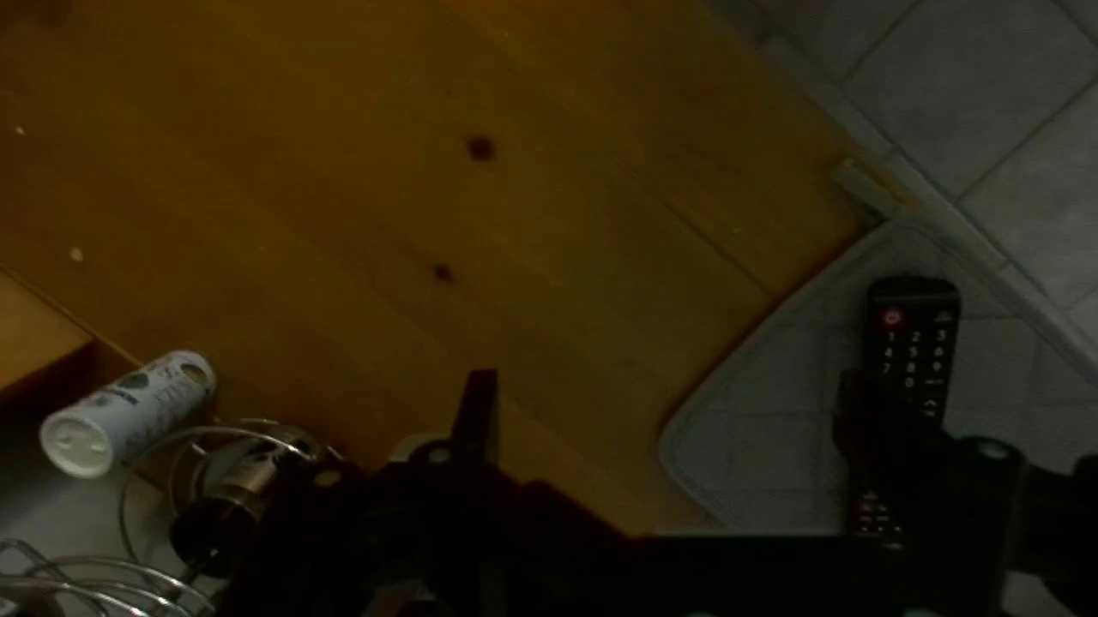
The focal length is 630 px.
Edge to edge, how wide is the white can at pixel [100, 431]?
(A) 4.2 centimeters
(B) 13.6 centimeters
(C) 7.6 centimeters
(A) 4.2 centimeters
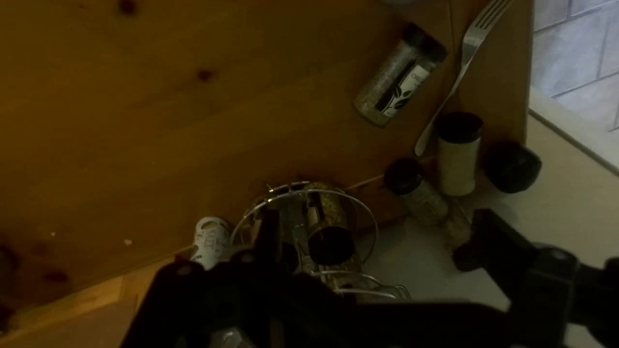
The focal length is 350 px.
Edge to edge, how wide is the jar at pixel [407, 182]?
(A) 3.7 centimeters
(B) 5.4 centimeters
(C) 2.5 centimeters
(A) 3.7 centimeters
